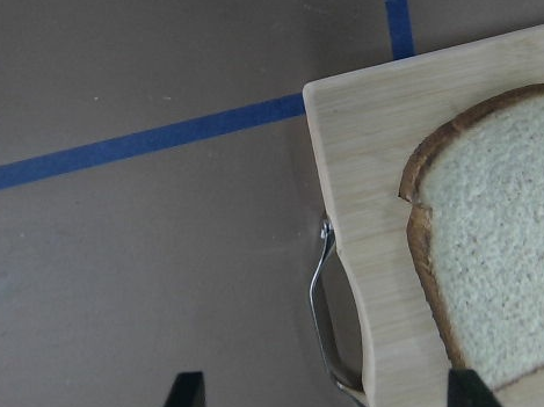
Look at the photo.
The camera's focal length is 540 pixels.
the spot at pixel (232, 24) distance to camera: 229 mm
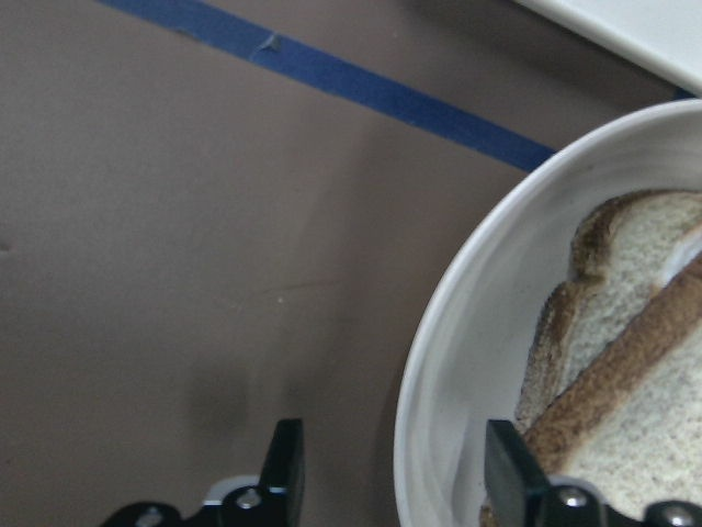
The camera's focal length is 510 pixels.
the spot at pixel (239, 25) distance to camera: 134 mm
